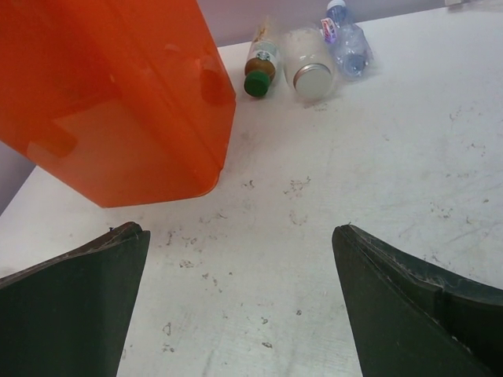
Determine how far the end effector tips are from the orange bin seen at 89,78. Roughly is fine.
about 26 cm
